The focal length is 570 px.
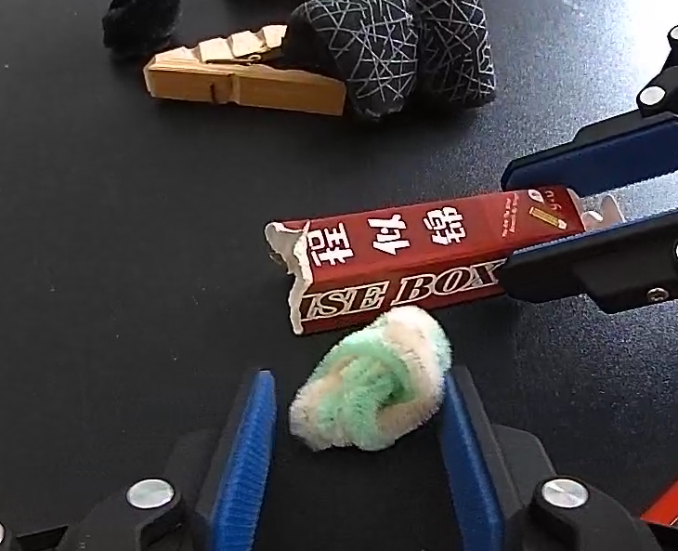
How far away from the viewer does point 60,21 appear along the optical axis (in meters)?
0.183

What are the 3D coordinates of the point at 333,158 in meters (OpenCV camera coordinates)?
(-0.002, -0.033, 0.160)

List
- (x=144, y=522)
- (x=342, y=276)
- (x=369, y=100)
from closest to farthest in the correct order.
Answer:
(x=144, y=522) < (x=342, y=276) < (x=369, y=100)

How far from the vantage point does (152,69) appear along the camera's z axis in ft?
0.504

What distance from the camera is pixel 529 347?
5.43 inches

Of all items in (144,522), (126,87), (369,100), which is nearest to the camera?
(144,522)

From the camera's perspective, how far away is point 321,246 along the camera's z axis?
12.9 centimetres

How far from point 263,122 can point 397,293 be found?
69 mm

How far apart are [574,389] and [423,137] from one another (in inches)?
3.34

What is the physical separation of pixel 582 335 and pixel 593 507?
2.95 inches

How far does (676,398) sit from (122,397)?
0.142 metres

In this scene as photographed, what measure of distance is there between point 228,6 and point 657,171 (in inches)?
6.06

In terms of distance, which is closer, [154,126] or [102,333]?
[102,333]

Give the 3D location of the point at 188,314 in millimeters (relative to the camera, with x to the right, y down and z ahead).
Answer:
(-37, 10, 136)

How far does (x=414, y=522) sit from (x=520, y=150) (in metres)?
0.113

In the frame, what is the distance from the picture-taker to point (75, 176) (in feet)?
0.499

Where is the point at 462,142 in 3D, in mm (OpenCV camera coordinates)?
(37, -40, 167)

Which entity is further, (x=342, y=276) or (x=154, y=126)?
(x=154, y=126)

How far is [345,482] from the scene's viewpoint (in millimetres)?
121

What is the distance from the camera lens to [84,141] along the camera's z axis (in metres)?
0.158

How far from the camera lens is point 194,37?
7.11 inches

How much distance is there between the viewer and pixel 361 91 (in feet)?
0.476
